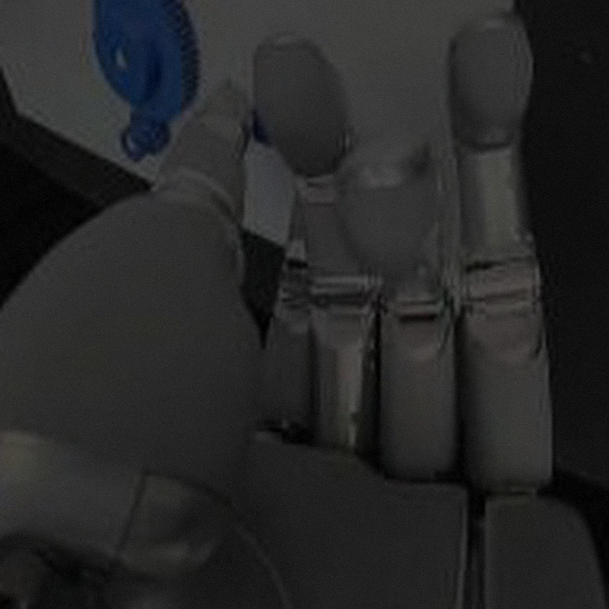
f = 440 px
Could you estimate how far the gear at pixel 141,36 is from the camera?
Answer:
approx. 0.155 m
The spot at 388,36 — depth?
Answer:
approx. 0.122 m
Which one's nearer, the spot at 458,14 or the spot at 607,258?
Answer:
the spot at 458,14
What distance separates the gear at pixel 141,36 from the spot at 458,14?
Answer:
approx. 0.124 m
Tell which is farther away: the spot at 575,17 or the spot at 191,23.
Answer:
the spot at 191,23
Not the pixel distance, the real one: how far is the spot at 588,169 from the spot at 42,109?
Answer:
approx. 0.357 m
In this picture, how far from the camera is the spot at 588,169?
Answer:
approx. 0.117 m
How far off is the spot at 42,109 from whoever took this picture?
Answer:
approx. 0.291 m
